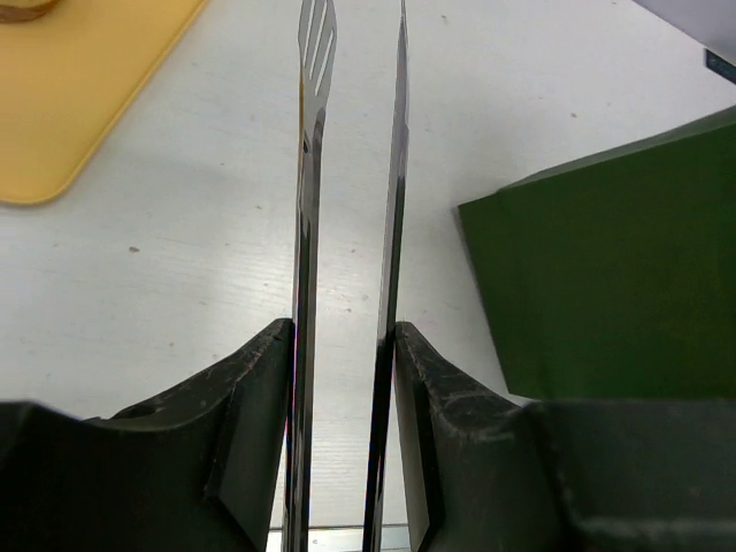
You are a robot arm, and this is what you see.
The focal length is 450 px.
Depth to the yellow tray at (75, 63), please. Roughly 34.7 cm
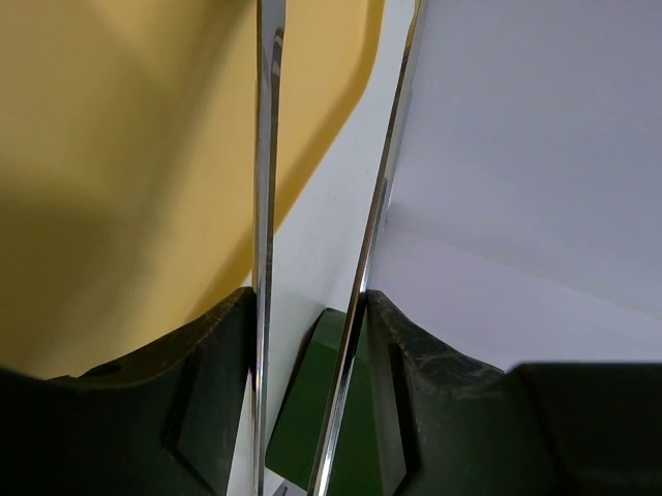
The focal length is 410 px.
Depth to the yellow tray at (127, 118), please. Roughly 11.2 cm
